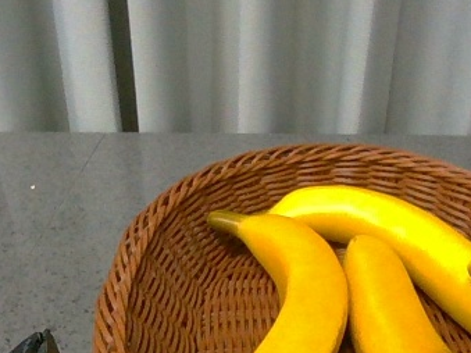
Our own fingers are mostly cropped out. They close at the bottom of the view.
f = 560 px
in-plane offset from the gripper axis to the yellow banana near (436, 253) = right by 12 centimetres, down by 11 centimetres
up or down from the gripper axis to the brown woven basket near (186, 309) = down
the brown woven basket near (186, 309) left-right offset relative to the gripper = left by 3 centimetres
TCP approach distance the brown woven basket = 18 centimetres
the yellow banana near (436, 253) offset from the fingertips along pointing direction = 20 centimetres
